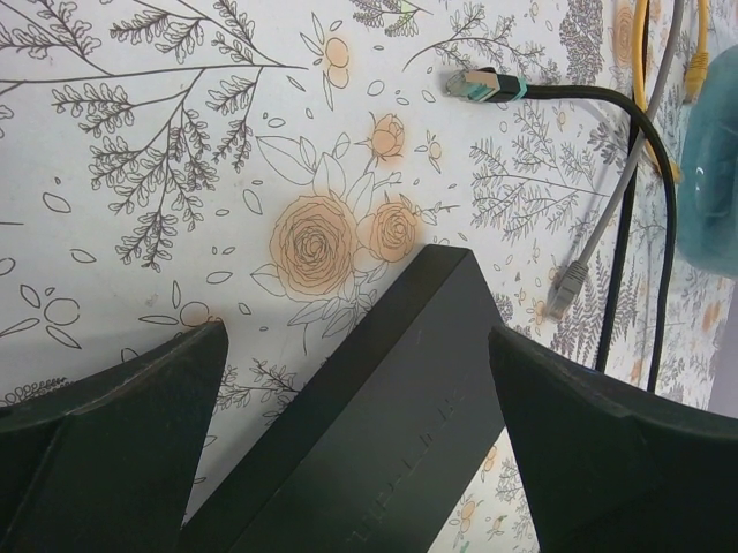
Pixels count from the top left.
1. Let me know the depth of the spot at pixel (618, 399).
About 8.5 cm.
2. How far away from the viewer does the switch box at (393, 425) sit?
Maybe 17.4 cm.
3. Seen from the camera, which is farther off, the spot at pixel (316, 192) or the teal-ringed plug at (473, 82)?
The teal-ringed plug at (473, 82) is farther.
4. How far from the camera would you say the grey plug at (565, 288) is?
The grey plug at (565, 288) sits about 29.2 cm away.
